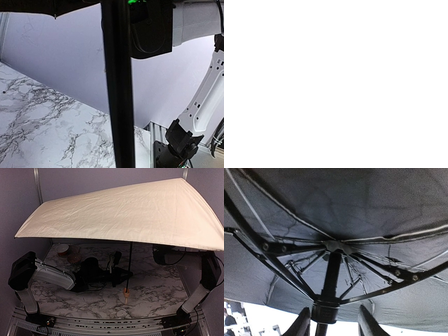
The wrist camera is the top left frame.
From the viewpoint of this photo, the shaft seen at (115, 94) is 52mm away.
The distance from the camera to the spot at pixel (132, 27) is 148mm.
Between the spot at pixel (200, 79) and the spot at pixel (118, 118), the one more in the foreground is the spot at pixel (118, 118).
